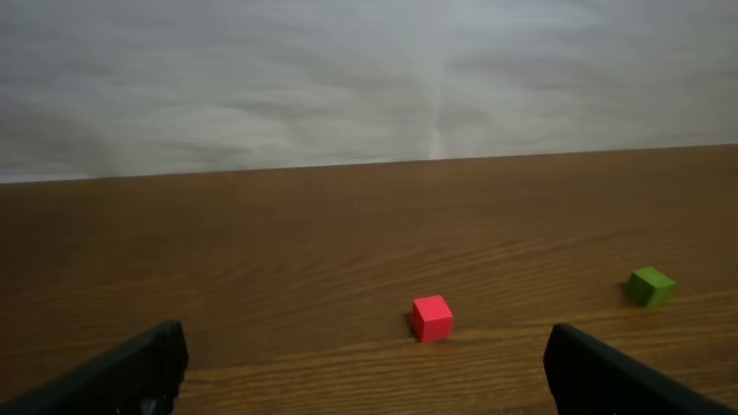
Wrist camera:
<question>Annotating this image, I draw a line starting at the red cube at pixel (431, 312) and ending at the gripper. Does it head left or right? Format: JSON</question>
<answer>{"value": "left"}</answer>
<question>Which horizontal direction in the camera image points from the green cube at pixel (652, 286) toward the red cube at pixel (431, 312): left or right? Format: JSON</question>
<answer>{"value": "left"}</answer>
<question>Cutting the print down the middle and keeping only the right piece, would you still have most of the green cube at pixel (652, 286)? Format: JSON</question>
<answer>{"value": "yes"}</answer>
